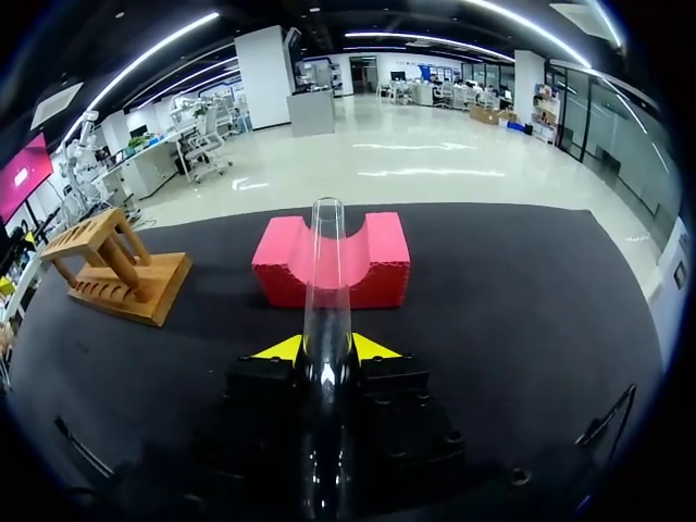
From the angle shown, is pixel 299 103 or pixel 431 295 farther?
pixel 299 103

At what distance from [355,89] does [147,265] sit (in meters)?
6.593

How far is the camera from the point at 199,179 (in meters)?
2.532

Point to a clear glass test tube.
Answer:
(324, 262)

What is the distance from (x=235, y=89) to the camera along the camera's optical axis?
398.6 cm

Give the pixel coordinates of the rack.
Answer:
(114, 266)

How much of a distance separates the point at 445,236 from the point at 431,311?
74 millimetres

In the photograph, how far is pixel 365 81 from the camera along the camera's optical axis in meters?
4.830

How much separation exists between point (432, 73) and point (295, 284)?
22.626 feet

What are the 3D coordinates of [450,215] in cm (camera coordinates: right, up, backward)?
(10.7, 3.4, -19.0)

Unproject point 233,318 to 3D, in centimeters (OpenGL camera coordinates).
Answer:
(-6.4, -4.1, -13.2)

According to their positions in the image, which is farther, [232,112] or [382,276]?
[232,112]

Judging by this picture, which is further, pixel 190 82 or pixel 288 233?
pixel 190 82

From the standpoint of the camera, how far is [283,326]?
0.415ft

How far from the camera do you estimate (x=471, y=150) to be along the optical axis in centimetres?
252.5

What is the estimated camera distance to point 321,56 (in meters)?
4.183

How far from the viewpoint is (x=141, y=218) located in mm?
2114

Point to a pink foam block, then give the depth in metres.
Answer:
(380, 262), 0.108 metres

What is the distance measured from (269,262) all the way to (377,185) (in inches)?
77.21

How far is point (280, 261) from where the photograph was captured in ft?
0.377
